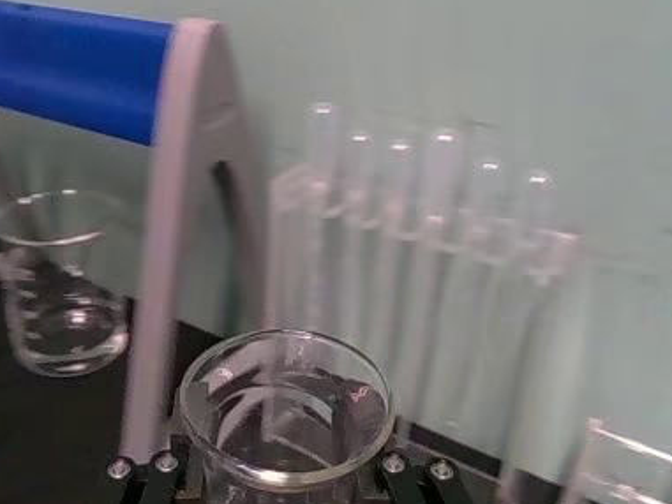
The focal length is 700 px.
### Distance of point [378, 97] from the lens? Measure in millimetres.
About 417 mm

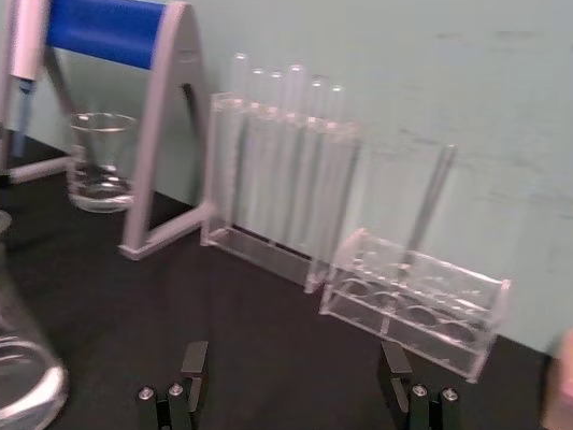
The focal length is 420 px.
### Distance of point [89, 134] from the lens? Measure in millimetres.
About 516 mm

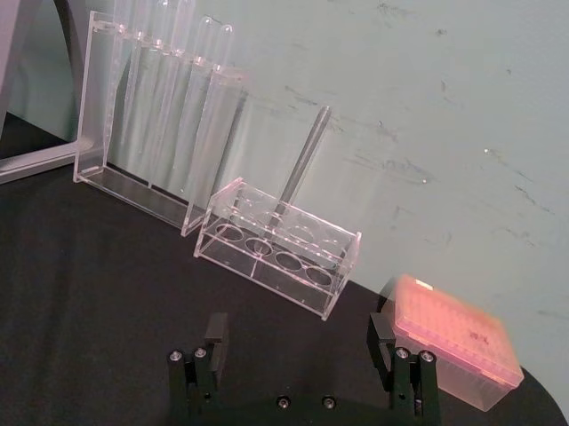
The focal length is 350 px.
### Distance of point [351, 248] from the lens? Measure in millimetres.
About 399 mm

